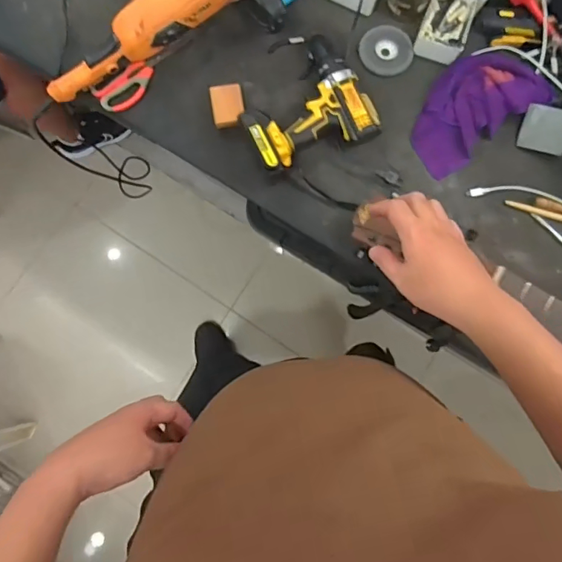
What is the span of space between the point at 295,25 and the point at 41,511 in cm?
76.7

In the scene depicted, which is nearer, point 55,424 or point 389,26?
point 389,26

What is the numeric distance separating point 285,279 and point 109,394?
639mm

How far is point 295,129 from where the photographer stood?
71.0cm

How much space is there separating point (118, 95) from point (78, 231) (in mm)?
856

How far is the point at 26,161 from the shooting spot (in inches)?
56.08

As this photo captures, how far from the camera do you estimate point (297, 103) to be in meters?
0.74

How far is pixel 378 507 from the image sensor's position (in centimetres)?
28.4

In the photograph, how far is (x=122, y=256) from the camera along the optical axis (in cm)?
152.4

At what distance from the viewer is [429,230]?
49.9cm

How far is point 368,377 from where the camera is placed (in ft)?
1.47

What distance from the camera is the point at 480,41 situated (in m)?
0.76

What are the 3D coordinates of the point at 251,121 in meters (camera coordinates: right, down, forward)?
(-0.044, -0.247, 0.686)

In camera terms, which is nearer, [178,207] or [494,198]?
[494,198]

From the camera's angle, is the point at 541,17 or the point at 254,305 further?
the point at 254,305

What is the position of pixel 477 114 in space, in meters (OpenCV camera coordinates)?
(0.322, -0.278, 0.736)

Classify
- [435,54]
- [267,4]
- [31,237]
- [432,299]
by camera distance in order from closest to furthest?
1. [432,299]
2. [267,4]
3. [435,54]
4. [31,237]

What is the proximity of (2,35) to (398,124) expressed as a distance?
0.70 m

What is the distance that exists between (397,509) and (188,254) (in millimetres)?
1322

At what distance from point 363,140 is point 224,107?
0.23m

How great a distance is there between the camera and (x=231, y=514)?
286mm

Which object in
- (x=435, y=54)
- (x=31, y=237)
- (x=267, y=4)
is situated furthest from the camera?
(x=31, y=237)

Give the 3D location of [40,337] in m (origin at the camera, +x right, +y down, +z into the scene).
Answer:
(-0.744, 0.157, 1.515)
